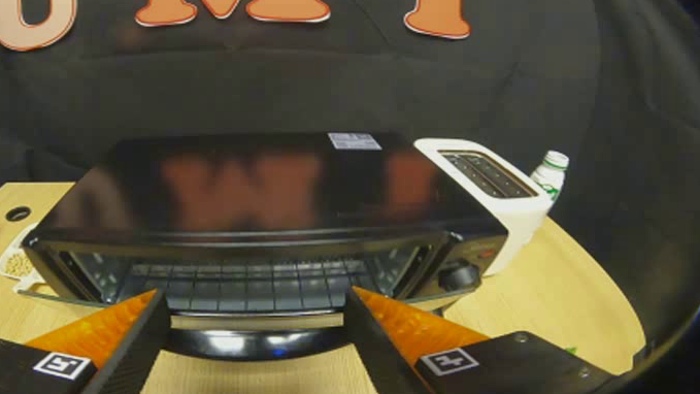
> Depth to pixel (533, 242), please.
Roughly 22.1 inches from the viewpoint.
> Please report the distance between the lens and pixel (440, 389).
2.9 inches or so.
> I want to know how far pixel (319, 379) is from pixel (70, 14).
31.8 inches
> Which lies at the greater depth: pixel (70, 14) or pixel (320, 217)?
That would be pixel (70, 14).
> Find out if pixel (196, 90) is farther than 10 inches from the camera
Return a boolean.
True
> please estimate depth for pixel (319, 379)
Somewhere near 11.9 inches.
> 1 inch: is pixel (442, 385) farther than that from the camera? Return a boolean.
True
